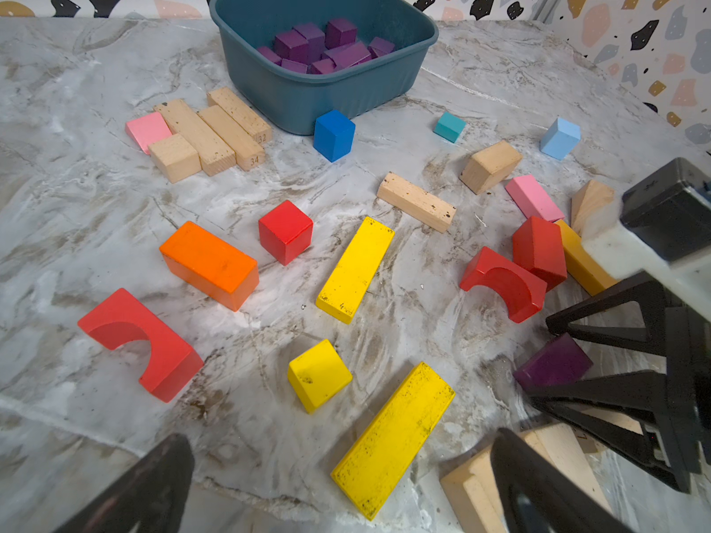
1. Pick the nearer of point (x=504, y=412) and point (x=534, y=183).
Point (x=504, y=412)
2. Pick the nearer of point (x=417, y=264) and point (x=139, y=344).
Point (x=139, y=344)
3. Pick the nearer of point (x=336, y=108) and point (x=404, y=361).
Point (x=404, y=361)
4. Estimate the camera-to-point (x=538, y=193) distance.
~33.0 cm
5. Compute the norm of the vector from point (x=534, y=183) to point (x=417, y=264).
~17.9 cm
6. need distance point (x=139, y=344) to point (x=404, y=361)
~17.5 cm
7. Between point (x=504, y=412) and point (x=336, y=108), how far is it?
~29.1 cm
